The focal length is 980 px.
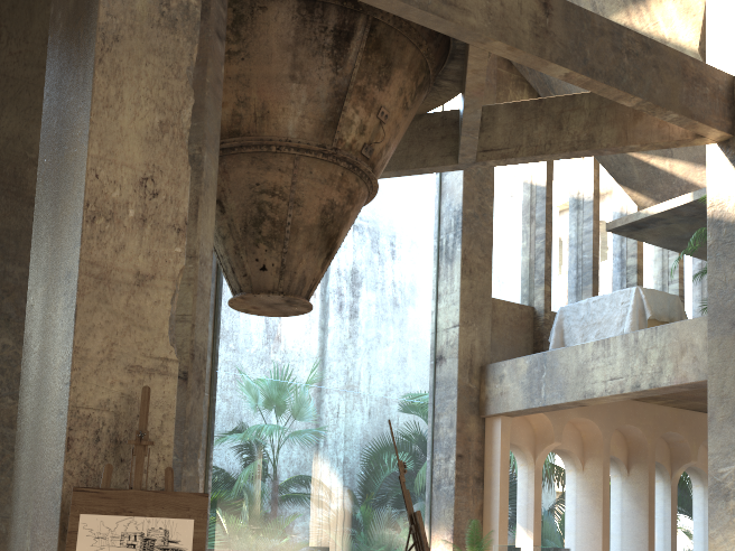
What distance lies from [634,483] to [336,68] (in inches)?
346

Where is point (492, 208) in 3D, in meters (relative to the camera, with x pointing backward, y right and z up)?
(-14.50, 1.77, 0.91)

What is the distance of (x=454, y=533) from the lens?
507 inches

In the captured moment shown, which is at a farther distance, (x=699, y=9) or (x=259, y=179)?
(x=699, y=9)

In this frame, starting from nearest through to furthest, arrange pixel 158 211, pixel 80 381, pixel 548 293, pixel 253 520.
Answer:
pixel 80 381 → pixel 158 211 → pixel 548 293 → pixel 253 520

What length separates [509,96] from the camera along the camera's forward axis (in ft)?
50.2

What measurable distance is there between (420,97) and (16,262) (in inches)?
165

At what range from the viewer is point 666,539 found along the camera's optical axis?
15.3 metres

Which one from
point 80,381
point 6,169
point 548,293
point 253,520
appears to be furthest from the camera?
point 253,520

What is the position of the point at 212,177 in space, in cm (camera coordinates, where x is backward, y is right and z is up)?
(-782, -121, 75)

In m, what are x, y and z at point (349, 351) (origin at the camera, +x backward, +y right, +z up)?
(-56.61, -1.06, -4.32)

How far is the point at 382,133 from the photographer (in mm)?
9614

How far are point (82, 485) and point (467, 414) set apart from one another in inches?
348

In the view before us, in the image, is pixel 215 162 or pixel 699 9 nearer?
pixel 215 162

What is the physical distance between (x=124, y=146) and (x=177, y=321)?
1894 mm

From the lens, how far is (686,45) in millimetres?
13384

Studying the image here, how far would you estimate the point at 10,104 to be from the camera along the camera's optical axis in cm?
910

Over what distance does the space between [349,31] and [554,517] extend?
49666 millimetres

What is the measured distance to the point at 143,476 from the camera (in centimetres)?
534

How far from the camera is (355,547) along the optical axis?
54.3m

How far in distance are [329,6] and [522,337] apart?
6.86m

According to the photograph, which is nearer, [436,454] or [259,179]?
[259,179]

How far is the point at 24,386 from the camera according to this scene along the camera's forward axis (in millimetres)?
6052
